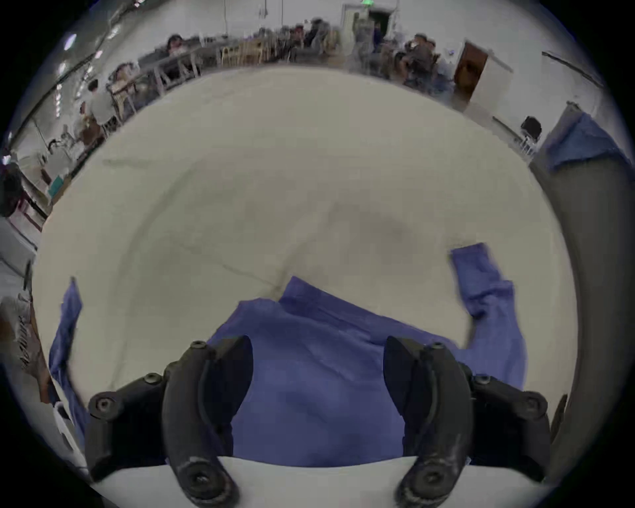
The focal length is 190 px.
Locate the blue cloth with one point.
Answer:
(316, 394)

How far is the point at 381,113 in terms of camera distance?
427mm

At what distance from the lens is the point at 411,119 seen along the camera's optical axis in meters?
0.43

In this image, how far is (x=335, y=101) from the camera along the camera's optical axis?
1.386ft

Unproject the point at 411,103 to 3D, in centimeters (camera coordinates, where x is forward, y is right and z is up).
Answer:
(43.7, 31.2, 50.0)

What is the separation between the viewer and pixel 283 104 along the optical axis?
423 millimetres

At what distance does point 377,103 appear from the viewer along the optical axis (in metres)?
0.42

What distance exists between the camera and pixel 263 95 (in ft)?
1.38

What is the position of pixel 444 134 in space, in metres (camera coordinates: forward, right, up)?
(0.428, 0.407, 0.383)

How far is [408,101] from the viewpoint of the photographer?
43.8cm

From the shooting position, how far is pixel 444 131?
0.43m
